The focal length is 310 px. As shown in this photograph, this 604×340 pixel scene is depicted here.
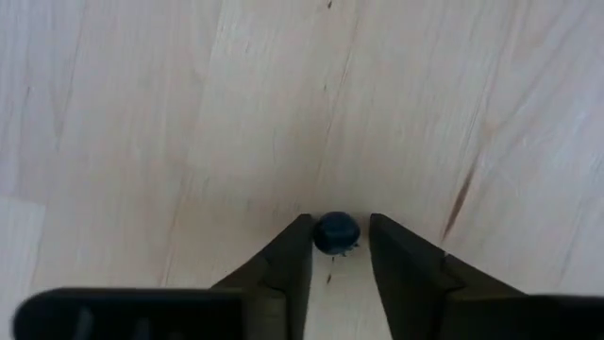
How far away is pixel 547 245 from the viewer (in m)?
0.108

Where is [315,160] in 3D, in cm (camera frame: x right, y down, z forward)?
(0.4, -0.4, 10.4)

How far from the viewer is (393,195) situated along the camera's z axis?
0.345ft

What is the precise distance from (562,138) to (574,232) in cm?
3.4

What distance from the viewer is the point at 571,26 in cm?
10.1

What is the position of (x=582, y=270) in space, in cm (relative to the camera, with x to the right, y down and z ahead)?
(10.0, 3.5, 10.9)

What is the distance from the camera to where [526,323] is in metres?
0.038

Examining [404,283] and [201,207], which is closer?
[404,283]

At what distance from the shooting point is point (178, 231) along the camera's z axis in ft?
0.345

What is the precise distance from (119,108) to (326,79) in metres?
0.070

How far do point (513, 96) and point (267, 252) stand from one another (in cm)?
9.6

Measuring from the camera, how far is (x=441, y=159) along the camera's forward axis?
104mm

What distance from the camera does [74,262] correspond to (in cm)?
10.6

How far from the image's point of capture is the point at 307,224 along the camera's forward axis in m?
0.097

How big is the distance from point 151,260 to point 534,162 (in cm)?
13.8

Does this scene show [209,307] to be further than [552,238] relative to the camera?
No

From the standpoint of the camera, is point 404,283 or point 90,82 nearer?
point 404,283

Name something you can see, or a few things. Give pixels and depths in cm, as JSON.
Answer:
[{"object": "dark blue berry", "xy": [336, 232], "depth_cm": 9.7}]
